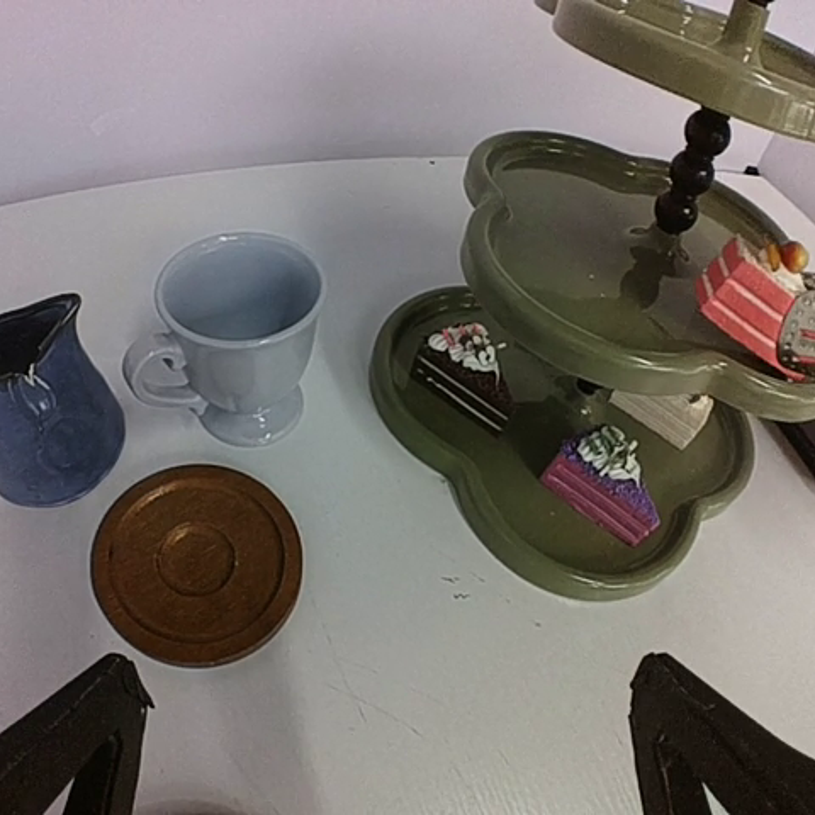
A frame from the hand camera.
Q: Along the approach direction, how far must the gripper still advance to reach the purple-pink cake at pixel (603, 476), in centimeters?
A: 19.4 centimeters.
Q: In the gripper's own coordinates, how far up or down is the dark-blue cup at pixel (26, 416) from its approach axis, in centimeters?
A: Down by 2.7 centimeters.
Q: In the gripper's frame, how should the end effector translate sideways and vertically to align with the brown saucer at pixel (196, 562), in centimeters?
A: Left by 9.9 centimeters; down by 10.4 centimeters.
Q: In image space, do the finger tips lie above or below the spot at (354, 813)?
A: Above.
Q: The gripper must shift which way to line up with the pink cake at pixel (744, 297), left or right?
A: Right.
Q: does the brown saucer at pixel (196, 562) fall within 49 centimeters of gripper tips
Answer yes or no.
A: Yes.
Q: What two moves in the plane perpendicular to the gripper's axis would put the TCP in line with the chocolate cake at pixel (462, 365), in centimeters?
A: Right by 4.2 centimeters; down by 4.1 centimeters.
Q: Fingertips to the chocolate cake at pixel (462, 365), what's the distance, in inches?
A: 10.3 inches.
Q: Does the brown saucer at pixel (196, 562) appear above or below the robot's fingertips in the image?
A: Above.
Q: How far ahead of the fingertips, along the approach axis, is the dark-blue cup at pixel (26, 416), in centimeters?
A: 15.7 centimeters.
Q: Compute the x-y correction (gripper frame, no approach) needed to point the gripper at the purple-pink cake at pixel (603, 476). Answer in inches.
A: Right by 4.6 inches; down by 3.2 inches.
